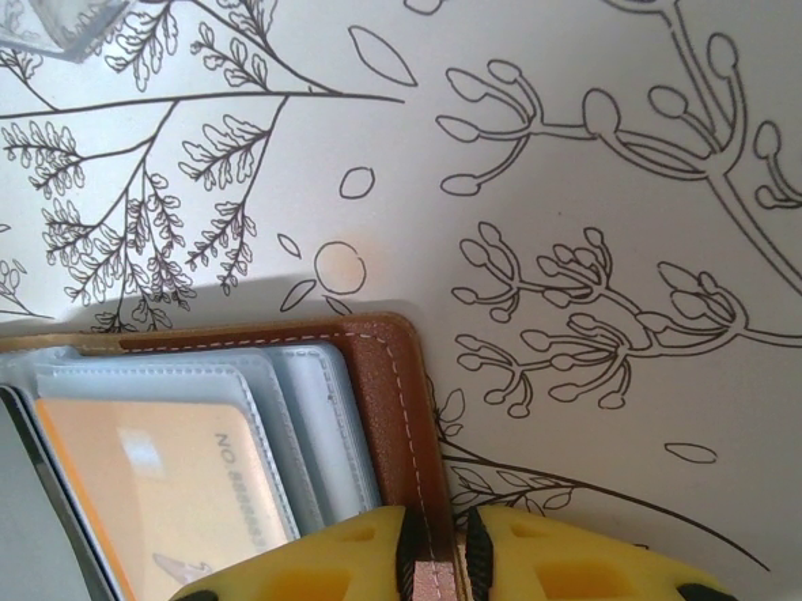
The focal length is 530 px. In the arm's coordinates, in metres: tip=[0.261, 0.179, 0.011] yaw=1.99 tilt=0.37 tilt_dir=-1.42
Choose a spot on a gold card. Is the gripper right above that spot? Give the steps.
Gold card: pixel (167, 479)
Going straight down, the gripper lands at: (445, 528)
Offset right in the image ~ -0.051 m
Offset up in the image ~ 0.006 m
Image right, in the arm's axes = (cos(yaw), sin(yaw)) = (cos(1.99), sin(1.99)) = (-0.407, 0.913)
Image up, in the arm's axes = (-sin(yaw), cos(yaw)) = (-0.913, -0.407)
Move = offset right * image right + offset up * image up = -0.051 * (-0.407, 0.913) + 0.006 * (-0.913, -0.407) = (0.015, -0.049) m
Goal = tip + move = (0.261, 0.179) + (0.015, -0.049) = (0.276, 0.130) m
Length of the move = sqrt(0.015**2 + (-0.049)**2) = 0.051 m
Lined up (within 0.02 m)? 0.051 >= 0.02, so no
